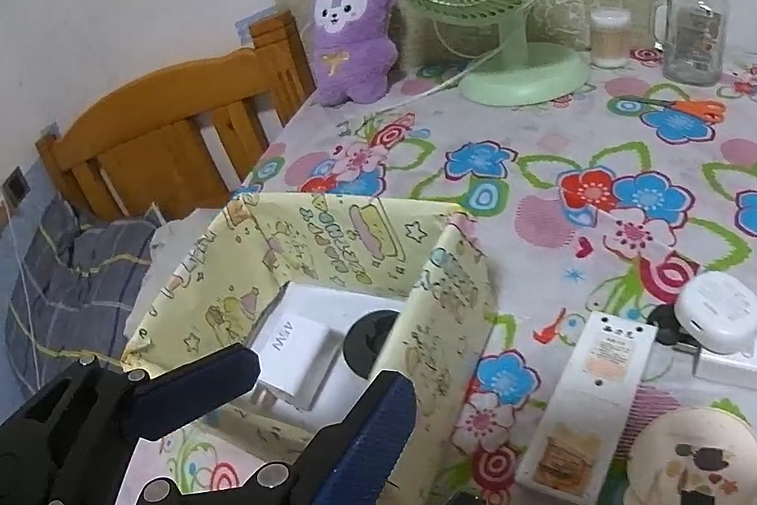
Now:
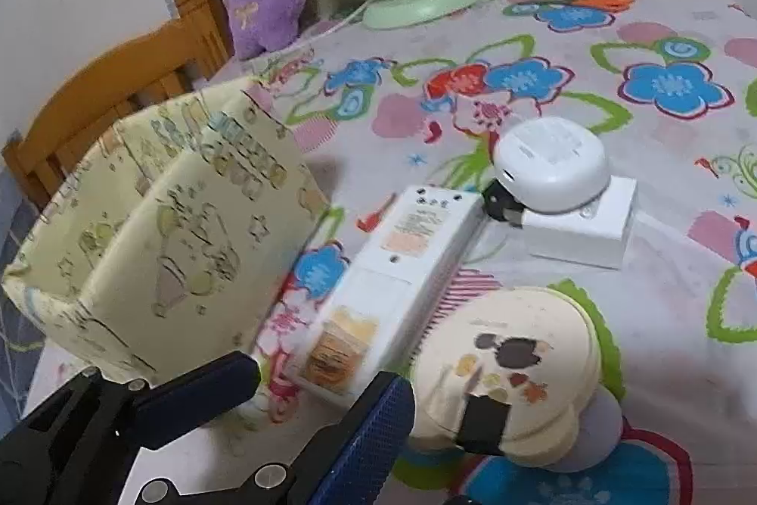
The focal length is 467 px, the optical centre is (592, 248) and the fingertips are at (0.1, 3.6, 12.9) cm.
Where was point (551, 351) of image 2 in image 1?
[734, 458]
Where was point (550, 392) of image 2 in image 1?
[739, 486]
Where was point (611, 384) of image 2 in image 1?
out of view
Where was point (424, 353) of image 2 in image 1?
[634, 458]
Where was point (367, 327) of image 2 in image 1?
[591, 442]
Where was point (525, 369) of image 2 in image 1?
[719, 470]
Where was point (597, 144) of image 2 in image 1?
out of view
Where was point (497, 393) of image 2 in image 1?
[702, 488]
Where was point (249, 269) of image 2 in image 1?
[455, 383]
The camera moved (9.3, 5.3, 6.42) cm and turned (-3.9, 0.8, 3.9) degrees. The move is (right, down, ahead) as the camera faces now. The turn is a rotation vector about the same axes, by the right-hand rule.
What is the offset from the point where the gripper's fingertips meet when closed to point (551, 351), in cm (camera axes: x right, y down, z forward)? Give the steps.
In image 1: (734, 458)
Lens distortion: too large to triangulate
Estimated depth ≈ 16.3 cm
Right of the camera = (x - centre x) · depth / focal length = (551 - 592) · 16.3 / 467 = -1.4 cm
Down from the camera = (y - centre y) · depth / focal length = (351 - 248) · 16.3 / 467 = 3.6 cm
From the fingertips = (right, down, depth) - fingertips = (-1.4, 3.6, 16.3) - (0.1, 3.6, 12.9) = (-1.5, 0.0, 3.4) cm
Would closing now pinch that exact spot? no
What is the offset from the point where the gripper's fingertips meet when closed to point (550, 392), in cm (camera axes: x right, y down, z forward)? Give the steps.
In image 1: (739, 486)
Lens distortion: too large to triangulate
Estimated depth ≈ 15.0 cm
Right of the camera ≈ -1.4 cm
Down from the camera ≈ 4.8 cm
From the fingertips = (right, down, depth) - fingertips = (-1.4, 4.8, 15.0) - (0.1, 3.6, 12.9) = (-1.5, 1.2, 2.1) cm
Would closing now pinch that exact spot? no
